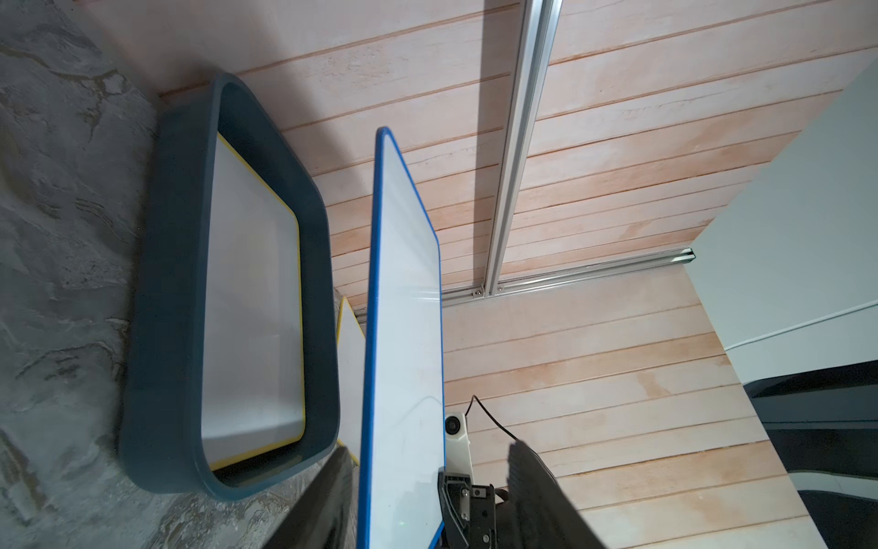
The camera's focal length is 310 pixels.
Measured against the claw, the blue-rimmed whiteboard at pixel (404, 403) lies left.
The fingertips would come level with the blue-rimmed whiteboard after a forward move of ten centimetres.
